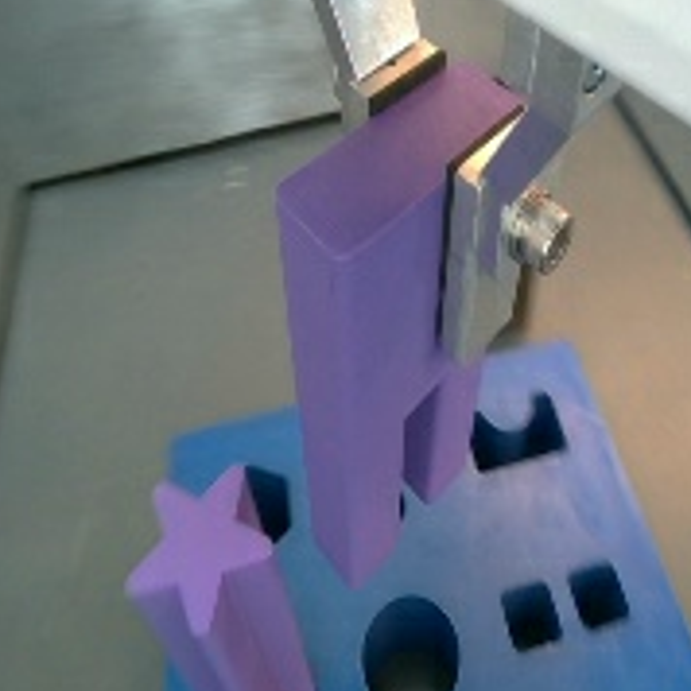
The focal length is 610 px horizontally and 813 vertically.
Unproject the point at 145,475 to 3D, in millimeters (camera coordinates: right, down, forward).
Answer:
(-124, 61, 385)

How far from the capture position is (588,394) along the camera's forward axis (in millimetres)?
322

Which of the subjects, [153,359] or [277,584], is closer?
[277,584]

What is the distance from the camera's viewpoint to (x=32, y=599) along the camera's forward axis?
348 mm

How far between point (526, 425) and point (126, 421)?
0.844ft

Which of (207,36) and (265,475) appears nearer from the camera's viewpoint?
(265,475)

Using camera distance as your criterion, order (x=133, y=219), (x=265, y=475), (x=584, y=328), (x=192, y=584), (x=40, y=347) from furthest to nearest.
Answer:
(x=133, y=219) > (x=40, y=347) > (x=584, y=328) > (x=265, y=475) > (x=192, y=584)

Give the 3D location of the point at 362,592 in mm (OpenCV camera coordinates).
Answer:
(8, 86, 276)

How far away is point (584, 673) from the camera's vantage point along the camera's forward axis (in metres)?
0.246

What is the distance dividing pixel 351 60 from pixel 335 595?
0.193 metres

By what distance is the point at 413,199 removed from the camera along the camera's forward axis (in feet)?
0.401

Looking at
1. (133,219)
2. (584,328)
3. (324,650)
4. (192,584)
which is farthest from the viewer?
(133,219)

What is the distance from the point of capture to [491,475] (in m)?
0.302

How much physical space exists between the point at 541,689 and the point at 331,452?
151 millimetres

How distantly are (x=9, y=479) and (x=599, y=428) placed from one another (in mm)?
357

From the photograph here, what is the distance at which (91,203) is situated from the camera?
0.537 m

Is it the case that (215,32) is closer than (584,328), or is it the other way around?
(584,328)

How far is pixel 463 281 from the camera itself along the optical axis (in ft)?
0.439

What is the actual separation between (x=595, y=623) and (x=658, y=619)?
0.040 m

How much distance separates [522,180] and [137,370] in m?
0.363

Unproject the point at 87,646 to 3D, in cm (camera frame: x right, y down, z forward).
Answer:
(-13.9, 12.2, 33.0)

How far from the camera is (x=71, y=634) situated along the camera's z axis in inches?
13.17

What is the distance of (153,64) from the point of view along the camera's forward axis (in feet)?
1.799
